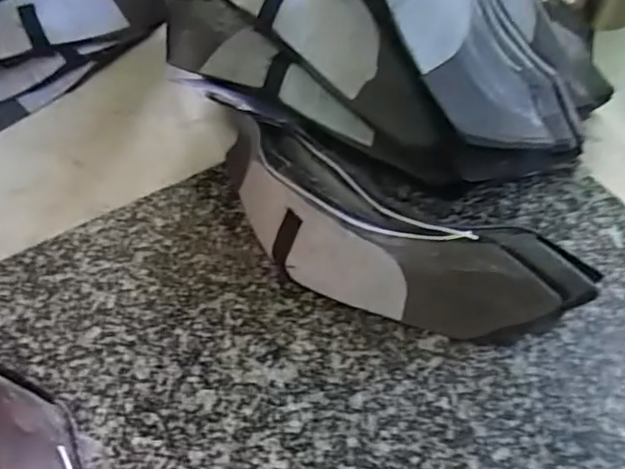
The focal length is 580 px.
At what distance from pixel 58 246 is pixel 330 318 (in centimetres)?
20.0

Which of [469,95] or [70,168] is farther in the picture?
[70,168]

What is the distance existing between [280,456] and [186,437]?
0.055m

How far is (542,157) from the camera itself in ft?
1.224

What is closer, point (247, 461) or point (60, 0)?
point (247, 461)

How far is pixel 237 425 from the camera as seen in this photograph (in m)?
0.334

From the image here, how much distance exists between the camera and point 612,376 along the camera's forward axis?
0.349m

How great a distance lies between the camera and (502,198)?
0.427m

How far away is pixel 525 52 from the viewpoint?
1.290 feet

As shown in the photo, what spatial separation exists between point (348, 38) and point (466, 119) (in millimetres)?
94

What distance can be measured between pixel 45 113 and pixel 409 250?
1.158 feet

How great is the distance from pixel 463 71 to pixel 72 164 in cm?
32.0

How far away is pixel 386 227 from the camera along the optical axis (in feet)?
1.115

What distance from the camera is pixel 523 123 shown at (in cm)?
36.7

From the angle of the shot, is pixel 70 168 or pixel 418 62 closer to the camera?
pixel 418 62

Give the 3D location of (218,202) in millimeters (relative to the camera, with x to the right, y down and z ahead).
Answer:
(-70, -24, 430)

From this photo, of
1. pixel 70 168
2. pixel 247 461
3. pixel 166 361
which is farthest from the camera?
pixel 70 168

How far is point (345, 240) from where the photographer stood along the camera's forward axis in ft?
1.123

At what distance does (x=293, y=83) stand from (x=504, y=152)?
0.147 m

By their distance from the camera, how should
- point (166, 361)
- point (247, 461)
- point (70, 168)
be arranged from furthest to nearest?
point (70, 168) > point (166, 361) > point (247, 461)

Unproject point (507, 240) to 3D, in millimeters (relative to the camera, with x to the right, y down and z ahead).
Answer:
(110, 4, 326)

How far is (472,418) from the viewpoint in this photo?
1.102 ft

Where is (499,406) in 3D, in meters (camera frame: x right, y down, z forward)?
(0.110, 0.101, 0.339)
